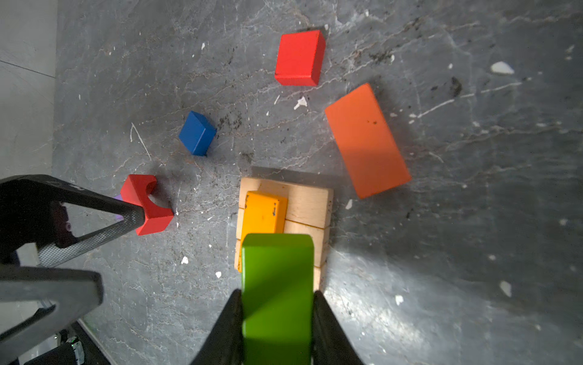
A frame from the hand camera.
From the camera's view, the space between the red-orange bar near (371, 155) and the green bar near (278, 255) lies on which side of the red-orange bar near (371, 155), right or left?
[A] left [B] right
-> A
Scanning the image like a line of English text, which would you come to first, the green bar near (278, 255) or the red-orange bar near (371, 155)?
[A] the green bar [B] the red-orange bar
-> A
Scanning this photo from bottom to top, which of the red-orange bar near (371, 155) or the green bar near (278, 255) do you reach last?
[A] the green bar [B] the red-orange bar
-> B
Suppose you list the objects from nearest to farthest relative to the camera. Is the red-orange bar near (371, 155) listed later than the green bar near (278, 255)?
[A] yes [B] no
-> A
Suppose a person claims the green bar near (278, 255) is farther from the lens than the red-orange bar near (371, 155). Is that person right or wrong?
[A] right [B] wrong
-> B
